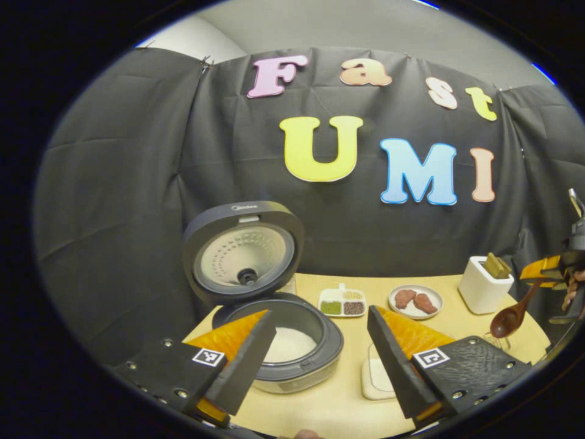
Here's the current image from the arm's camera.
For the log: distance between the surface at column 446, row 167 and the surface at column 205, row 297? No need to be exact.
About 107 centimeters.
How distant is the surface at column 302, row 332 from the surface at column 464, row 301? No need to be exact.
About 67 centimeters.
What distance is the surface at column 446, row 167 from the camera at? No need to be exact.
About 67 centimeters.
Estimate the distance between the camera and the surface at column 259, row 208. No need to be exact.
About 33 centimeters.
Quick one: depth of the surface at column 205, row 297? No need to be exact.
About 37 centimeters.
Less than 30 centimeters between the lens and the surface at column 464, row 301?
No.
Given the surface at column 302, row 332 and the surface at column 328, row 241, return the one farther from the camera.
The surface at column 328, row 241.
